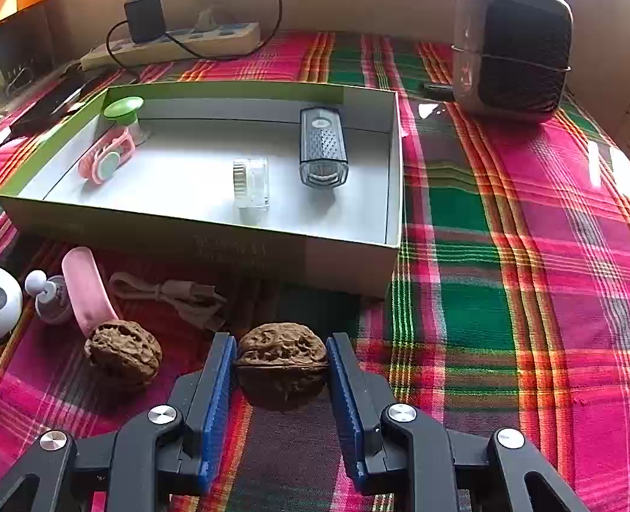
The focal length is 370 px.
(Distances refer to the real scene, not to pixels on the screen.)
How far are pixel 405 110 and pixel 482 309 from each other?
0.642 ft

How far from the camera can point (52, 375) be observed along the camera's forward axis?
132 millimetres

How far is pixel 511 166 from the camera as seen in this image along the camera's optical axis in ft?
0.792

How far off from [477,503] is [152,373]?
0.119 meters

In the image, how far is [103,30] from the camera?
1.505ft

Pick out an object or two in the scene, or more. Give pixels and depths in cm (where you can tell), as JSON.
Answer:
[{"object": "open grey box", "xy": [339, 258], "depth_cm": 15.0}, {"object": "small heater", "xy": [512, 44], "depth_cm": 22.9}, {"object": "pink cable", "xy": [182, 289]}, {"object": "pink holder", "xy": [107, 160], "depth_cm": 21.7}, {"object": "walnut", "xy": [283, 371], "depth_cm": 10.4}, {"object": "pink case", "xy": [86, 291], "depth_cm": 13.8}]

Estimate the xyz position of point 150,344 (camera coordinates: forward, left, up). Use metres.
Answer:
(0.132, 0.064, -0.036)

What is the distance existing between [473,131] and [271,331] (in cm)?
25.2

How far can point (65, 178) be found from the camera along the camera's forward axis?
225mm

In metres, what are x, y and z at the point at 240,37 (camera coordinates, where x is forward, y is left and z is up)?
(0.373, 0.082, 0.260)

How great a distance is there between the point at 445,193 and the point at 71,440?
0.730 ft

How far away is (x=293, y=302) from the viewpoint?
0.163 m

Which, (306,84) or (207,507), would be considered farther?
(306,84)

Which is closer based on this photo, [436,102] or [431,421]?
[431,421]

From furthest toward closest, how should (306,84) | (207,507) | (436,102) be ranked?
1. (436,102)
2. (306,84)
3. (207,507)

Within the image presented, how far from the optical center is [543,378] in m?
0.137

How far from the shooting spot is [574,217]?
209mm

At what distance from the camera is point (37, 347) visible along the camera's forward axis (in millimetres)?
140
